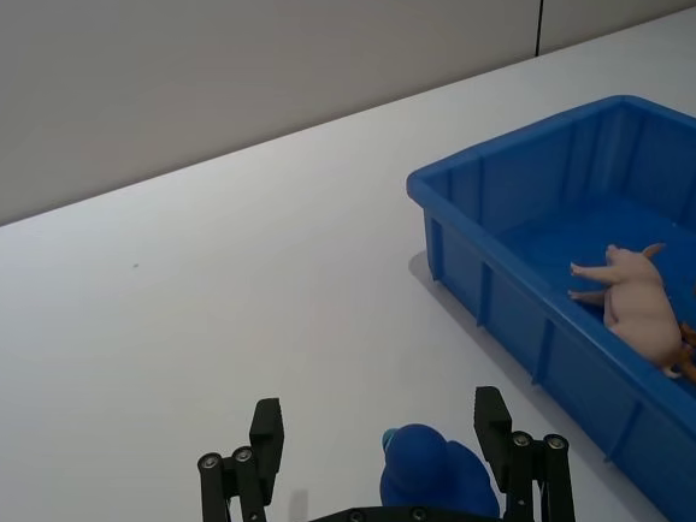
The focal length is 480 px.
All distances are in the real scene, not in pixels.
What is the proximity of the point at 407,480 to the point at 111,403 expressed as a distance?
18.2 centimetres

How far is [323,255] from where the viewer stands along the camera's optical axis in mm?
344

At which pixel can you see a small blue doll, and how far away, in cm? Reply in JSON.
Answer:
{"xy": [438, 482], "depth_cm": 17.3}

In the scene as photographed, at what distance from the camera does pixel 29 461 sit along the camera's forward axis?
0.247 metres

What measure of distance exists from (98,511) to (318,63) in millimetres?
421

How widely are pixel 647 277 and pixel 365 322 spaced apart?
0.155m

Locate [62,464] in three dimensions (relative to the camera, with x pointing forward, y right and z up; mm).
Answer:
(243, -146, -104)

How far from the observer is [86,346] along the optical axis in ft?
0.995

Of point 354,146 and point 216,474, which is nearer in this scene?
point 216,474

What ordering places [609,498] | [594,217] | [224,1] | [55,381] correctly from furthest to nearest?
1. [224,1]
2. [594,217]
3. [55,381]
4. [609,498]

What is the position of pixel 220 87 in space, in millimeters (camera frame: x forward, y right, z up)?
(458, -124, 170)

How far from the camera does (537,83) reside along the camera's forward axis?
1.690 ft

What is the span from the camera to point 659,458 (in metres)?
0.176

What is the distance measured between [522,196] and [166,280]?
0.256m

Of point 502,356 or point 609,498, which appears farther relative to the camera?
point 502,356

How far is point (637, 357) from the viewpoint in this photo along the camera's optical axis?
16.6 centimetres

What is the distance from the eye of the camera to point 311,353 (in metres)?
0.280

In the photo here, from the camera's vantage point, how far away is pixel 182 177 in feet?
1.517
